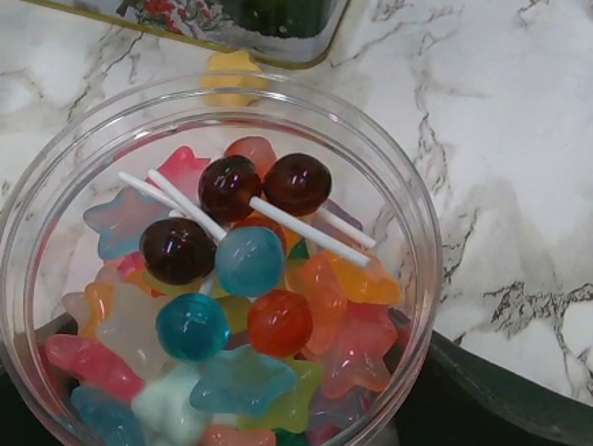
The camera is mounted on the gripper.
Is the surface at <32, 113> less than 9 centimeters out from the lens?
1: No 2: Yes

1

Does the surface at <300, 315> sit beyond the 20 centimeters mark from the camera?
1: No 2: Yes

1

Let me know whether the surface at <477, 388> is farther from the camera than 4.7 centimeters.
1: No 2: Yes

2

The surface at <357, 396> — depth?
1: 11.0 centimeters 2: 20.7 centimeters

1

Quick one: depth of the surface at <57, 430>?
1: 6.1 centimeters 2: 17.6 centimeters 3: 10.3 centimeters

3

What is the distance between the camera and the surface at <94, 59>?
1: 161.9 centimeters 2: 81.2 centimeters 3: 40.7 centimeters 4: 20.4 centimeters

4

From the camera, how far is the surface at <589, 128>?
1: 9.1 centimeters 2: 19.8 centimeters 3: 4.2 centimeters 4: 43.0 centimeters

2

